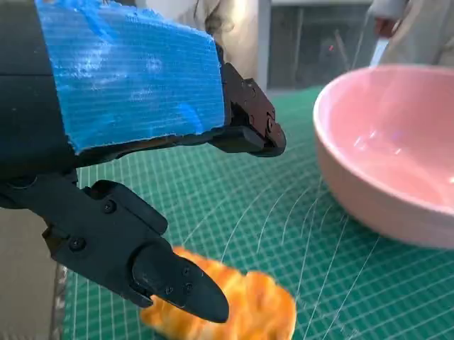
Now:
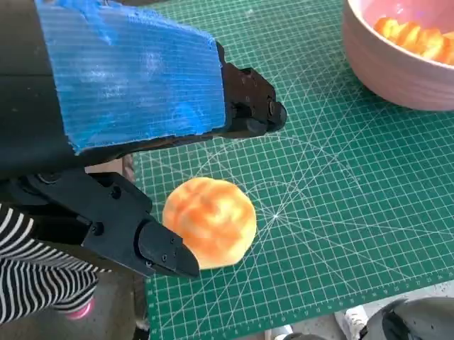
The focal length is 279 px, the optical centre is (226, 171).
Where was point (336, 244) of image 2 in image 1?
out of view
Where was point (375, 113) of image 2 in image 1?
[370, 246]
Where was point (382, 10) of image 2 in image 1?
[349, 132]
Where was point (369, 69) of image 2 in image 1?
[354, 205]
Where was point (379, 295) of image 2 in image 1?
out of view
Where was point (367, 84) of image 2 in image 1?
[354, 217]
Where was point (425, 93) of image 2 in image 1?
[431, 235]
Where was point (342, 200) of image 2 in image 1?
out of view
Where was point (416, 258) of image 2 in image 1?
out of view
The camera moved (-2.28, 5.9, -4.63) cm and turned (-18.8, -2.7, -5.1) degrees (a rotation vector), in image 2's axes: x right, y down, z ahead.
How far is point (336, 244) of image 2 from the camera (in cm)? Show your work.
Match in image 1: out of view, so can't triangulate
Depth by eye ≈ 24.0 cm
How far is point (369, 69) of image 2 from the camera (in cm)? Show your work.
Match in image 1: (354, 205)
Lens distortion: small
Corrected for the turn = (354, 205) rotated by (18.8, 2.7, 5.1) degrees = (372, 125)
Disparity in y = 125 − 69 = 56 px
Pixels from centre = 125 − 171 = -46 px
Depth = (focal length × move down − pixels from centre × move ahead) ÷ disparity = (279 × 5.9 − (-46) × (-4.63)) ÷ 56 = (1646.1 − 212.98) ÷ 56 = 1433.12 ÷ 56 = 25.6 cm
